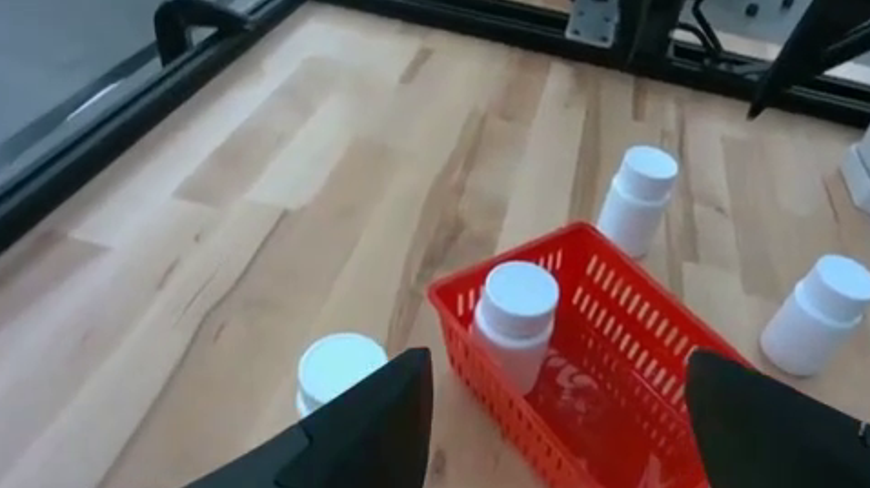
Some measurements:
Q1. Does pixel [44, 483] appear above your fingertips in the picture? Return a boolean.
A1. False.

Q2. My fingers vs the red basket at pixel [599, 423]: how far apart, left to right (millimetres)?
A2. Right 38 millimetres.

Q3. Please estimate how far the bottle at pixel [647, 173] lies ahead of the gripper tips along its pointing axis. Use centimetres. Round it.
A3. 27 centimetres.

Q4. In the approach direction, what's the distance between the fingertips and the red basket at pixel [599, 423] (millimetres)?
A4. 175 millimetres.

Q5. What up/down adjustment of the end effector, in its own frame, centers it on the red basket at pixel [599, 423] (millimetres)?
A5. Down 131 millimetres.

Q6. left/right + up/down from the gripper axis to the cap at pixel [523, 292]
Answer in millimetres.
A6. Left 4 millimetres; down 50 millimetres.

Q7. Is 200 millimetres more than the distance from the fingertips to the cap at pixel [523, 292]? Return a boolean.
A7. True

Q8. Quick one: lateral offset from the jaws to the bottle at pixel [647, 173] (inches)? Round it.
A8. Right 3 inches.

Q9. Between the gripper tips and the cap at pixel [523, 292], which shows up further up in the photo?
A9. The cap at pixel [523, 292].

